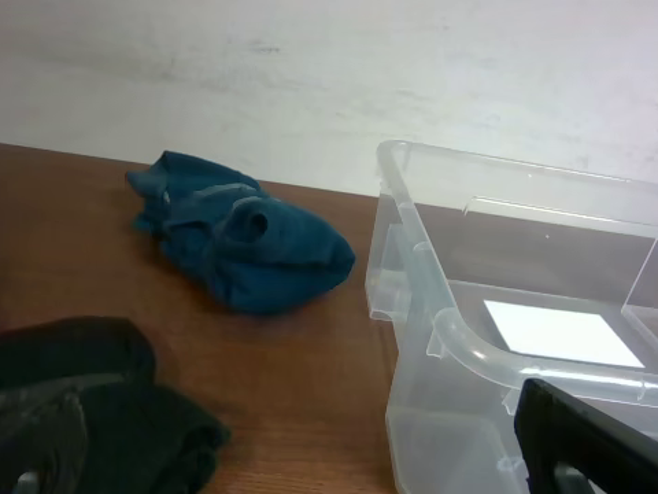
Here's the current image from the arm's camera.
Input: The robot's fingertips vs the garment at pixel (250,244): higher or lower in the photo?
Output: Lower
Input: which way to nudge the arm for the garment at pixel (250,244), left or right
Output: Left
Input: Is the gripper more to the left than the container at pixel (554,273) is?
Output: Yes
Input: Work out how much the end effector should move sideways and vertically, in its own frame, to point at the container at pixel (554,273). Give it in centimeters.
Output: 25.5 centimeters to the right, 15.1 centimeters down
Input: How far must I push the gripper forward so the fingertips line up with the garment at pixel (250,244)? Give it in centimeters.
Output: About 25.0 centimeters
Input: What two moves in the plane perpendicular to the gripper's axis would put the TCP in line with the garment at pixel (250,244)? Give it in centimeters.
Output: 4.4 centimeters to the left, 8.3 centimeters down
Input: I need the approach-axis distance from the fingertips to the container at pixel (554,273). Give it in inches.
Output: About 12.8 inches
